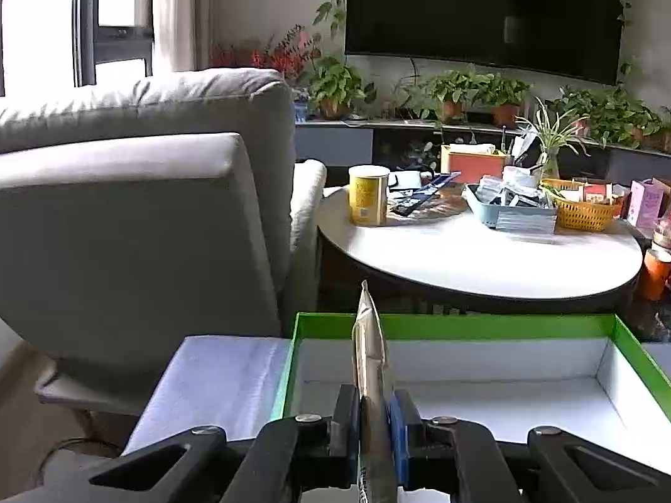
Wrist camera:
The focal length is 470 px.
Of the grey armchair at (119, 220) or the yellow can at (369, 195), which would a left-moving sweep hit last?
The grey armchair.
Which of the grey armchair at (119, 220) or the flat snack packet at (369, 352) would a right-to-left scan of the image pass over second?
The grey armchair.
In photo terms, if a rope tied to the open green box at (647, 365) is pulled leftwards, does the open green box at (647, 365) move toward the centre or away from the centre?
Toward the centre.
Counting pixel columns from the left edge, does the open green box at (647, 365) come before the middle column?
No.
